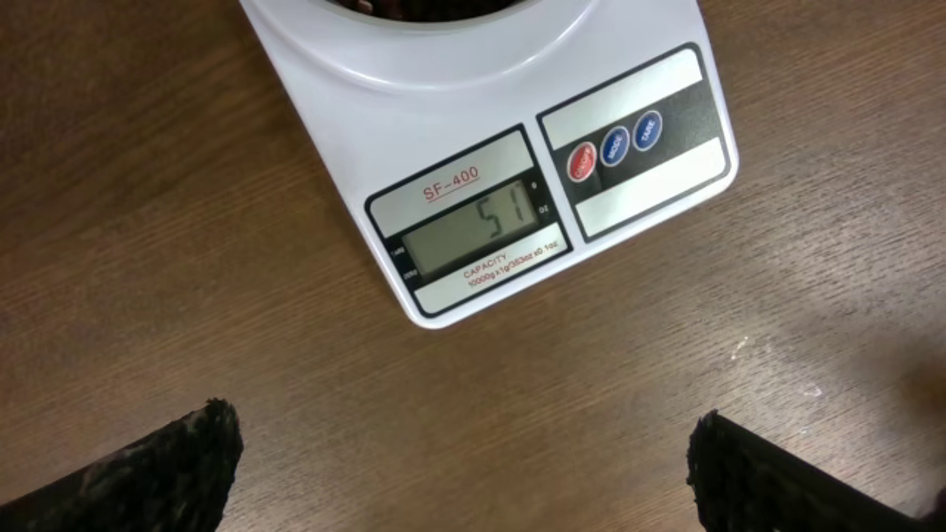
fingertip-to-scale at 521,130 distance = 12 cm.
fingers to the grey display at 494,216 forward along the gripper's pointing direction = 11 cm.
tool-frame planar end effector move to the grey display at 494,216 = Right 1 cm / up 1 cm.
